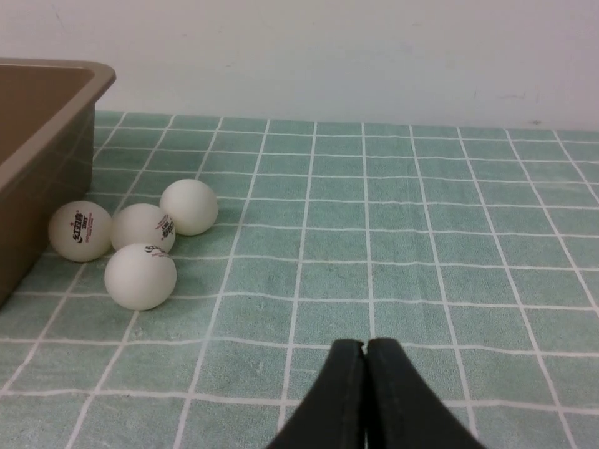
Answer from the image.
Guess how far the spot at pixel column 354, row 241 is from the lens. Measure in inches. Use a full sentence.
Along the camera's viewing axis, the spot at pixel column 354, row 241 is 16.4 inches out.
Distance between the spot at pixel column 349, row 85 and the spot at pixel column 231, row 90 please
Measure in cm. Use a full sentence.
The straight-line distance between the spot at pixel column 349, row 85 and the spot at pixel column 231, row 90 is 12.0 centimetres.
